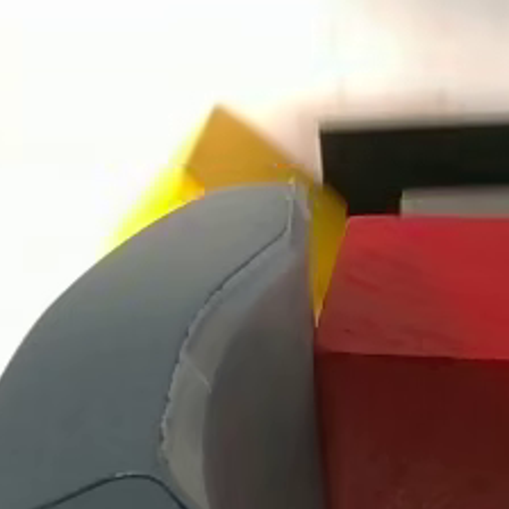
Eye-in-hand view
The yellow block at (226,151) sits 8 inches from the camera.
